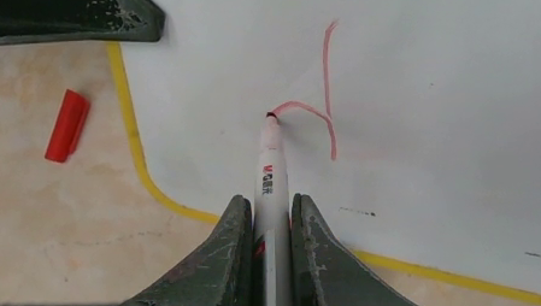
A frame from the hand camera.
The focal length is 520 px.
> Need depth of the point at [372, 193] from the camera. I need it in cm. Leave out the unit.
21.1
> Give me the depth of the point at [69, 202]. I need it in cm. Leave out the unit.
29.6
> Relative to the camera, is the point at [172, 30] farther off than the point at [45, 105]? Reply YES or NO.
NO
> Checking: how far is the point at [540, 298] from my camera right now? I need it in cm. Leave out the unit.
21.3
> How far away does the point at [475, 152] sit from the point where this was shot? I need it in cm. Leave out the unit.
18.1
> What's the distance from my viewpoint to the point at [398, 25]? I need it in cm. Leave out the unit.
16.2
